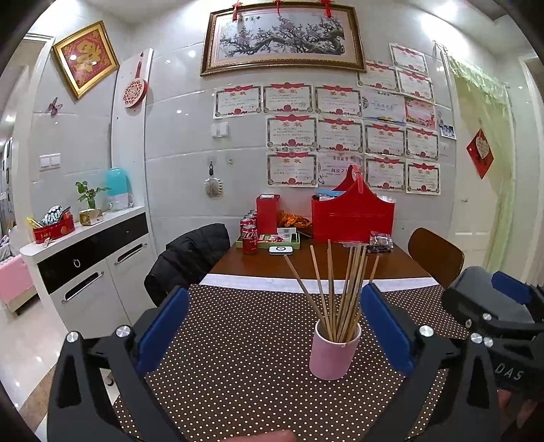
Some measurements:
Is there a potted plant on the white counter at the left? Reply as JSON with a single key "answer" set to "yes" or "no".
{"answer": "yes"}
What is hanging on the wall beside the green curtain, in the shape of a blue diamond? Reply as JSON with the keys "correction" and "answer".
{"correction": "The diamond-shaped item is red, not blue.", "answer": "a red diamond-shaped hanging decoration"}
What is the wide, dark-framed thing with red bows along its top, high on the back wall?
A framed picture
What's the depth to the spot at (266, 178)? Measure in cm. Answer in JSON.
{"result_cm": 113.1}
